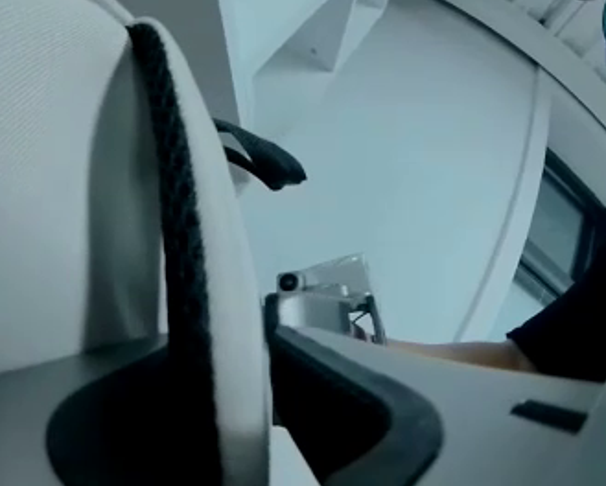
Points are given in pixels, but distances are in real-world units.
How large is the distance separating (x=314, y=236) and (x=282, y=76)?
0.473 m

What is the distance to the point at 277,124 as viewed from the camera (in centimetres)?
52.2

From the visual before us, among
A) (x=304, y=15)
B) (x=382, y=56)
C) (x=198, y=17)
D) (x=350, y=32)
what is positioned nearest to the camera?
(x=198, y=17)

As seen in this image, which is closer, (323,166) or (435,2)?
(323,166)

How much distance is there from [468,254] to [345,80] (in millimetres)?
753

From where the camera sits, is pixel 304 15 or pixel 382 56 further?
pixel 382 56

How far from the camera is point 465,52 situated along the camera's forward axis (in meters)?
1.037

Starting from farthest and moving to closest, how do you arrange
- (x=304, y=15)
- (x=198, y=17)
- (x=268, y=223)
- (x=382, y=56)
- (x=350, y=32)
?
(x=382, y=56) → (x=268, y=223) → (x=350, y=32) → (x=304, y=15) → (x=198, y=17)

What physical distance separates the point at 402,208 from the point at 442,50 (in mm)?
791

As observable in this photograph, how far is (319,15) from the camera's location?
0.422 meters

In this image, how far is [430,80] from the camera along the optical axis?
3.236ft

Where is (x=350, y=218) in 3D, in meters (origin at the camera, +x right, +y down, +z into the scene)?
(0.150, -0.075, 0.875)

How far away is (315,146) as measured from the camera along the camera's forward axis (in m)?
0.893

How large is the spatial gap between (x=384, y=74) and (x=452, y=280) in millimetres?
785

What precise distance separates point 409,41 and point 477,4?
0.459 metres

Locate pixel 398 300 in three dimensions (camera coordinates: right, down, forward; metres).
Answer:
(0.292, 0.179, 0.861)

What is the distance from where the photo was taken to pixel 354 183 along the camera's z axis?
0.891m

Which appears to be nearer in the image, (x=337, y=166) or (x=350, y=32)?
(x=350, y=32)

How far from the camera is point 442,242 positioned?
89.9 centimetres

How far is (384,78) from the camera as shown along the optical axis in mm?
961

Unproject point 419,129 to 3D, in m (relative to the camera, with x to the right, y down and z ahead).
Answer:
(0.432, -0.393, 0.945)

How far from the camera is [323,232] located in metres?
0.862

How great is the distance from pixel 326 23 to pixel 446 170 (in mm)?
696
